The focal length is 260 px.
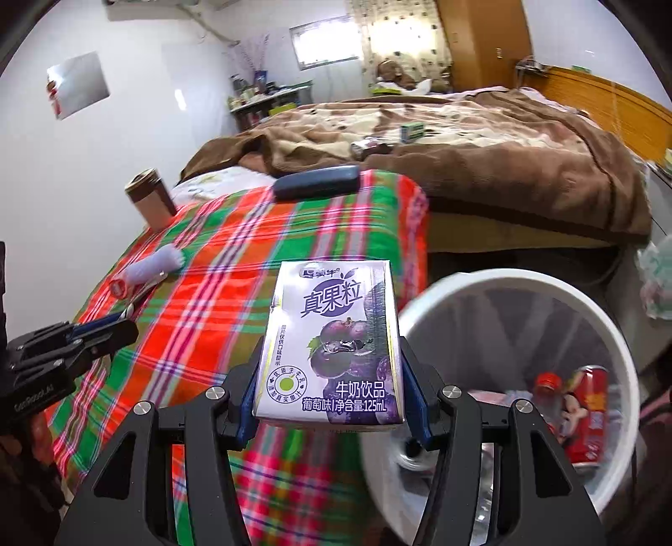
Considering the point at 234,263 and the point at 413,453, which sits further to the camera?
the point at 234,263

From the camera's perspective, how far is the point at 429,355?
200 millimetres

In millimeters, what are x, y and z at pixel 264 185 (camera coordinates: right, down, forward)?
(-176, -256, 659)

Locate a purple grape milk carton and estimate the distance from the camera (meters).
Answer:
[332,340], 0.091 meters

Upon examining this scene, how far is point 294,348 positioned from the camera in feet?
0.30

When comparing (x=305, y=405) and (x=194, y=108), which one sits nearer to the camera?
(x=305, y=405)

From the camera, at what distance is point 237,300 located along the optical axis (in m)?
0.26

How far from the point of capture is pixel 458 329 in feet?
0.69

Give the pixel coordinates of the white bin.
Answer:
[609, 328]

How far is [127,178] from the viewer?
1065mm

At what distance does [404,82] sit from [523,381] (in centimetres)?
249.2

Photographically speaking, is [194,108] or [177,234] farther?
[194,108]

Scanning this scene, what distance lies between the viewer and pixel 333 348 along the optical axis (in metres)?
0.09

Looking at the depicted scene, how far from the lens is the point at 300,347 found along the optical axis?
90 mm

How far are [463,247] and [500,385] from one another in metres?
0.43

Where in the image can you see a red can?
[588,412]

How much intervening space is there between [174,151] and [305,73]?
1548 mm

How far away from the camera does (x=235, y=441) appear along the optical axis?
0.06 m

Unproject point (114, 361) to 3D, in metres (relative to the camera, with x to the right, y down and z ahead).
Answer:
(-0.271, 0.103, 0.230)

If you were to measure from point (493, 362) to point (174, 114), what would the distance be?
2105 mm
